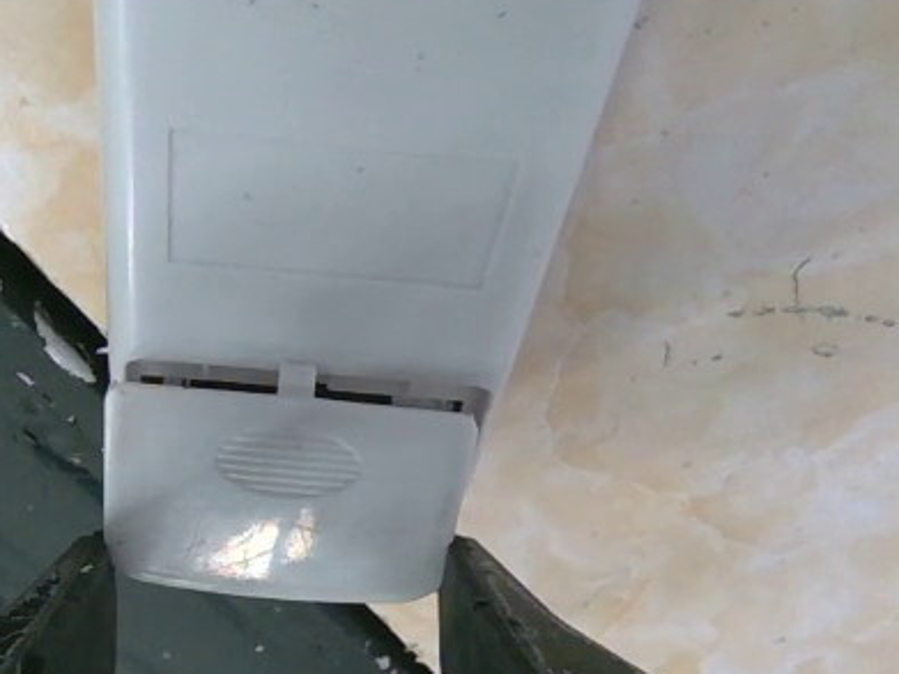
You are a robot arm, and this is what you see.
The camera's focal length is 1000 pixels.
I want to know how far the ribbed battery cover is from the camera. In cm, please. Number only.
13.5
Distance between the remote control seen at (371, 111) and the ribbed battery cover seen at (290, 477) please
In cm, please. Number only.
5.2
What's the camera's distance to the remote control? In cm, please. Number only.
10.2
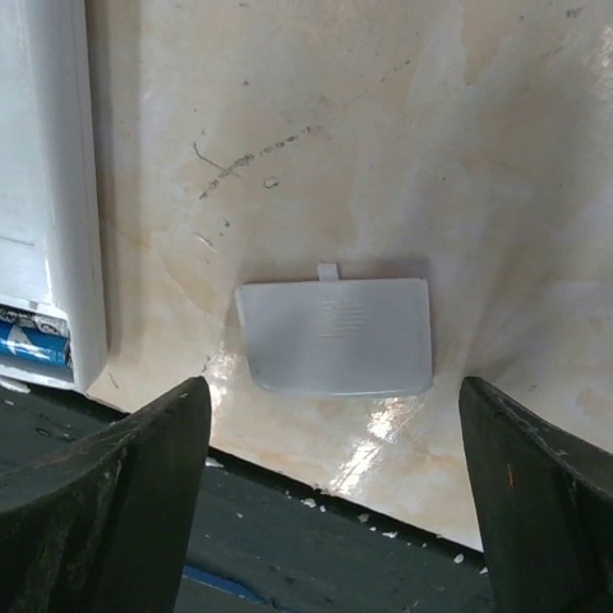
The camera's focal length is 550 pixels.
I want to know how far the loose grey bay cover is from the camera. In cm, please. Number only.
14.8
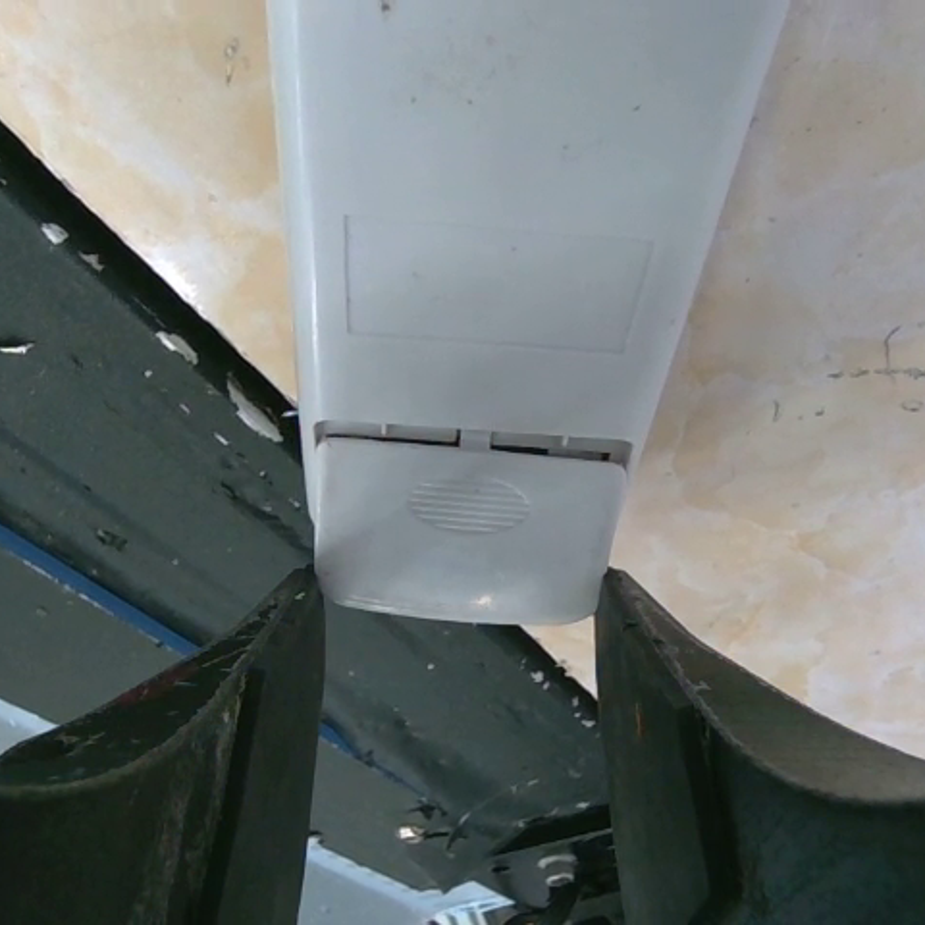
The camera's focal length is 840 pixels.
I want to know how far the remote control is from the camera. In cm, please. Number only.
9.5
